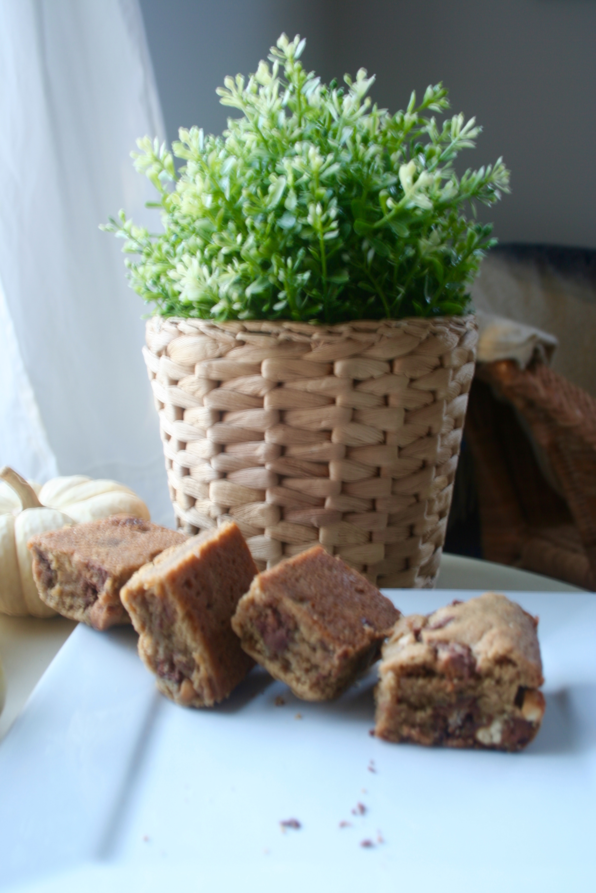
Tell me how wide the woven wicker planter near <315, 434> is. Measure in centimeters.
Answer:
11 centimeters
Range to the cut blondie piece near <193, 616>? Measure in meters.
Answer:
0.31 meters
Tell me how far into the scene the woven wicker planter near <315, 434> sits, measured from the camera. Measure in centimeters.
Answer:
35 centimeters
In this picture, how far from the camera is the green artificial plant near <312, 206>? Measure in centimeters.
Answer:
31 centimeters
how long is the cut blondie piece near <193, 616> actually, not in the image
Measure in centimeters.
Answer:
6 centimeters
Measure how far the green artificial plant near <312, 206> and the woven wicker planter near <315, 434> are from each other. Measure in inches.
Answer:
3 inches
